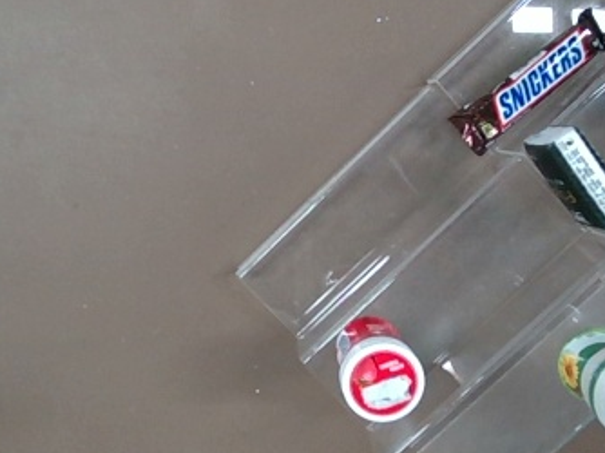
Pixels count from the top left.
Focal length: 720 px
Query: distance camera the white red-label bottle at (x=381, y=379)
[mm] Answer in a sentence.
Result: The white red-label bottle at (x=381, y=379) is at a depth of 425mm.
